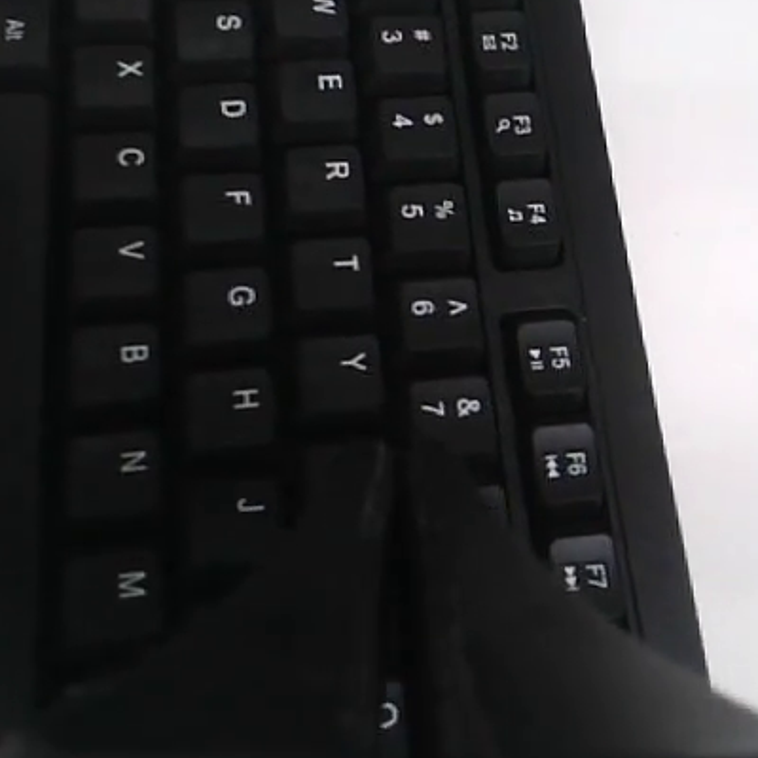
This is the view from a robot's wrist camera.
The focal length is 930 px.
side-to-side offset of the key located at <114, 472> from fingertips
Report lengths in millimetres. Answer: Left by 46 mm
Move the jaws to point at the keyboard located at <232, 190>: how far each way (millimetres)? Answer: Left by 29 mm / up by 31 mm
How far forward until the jaws are level with the keyboard located at <232, 190> (millimetres)? Answer: Approximately 68 mm
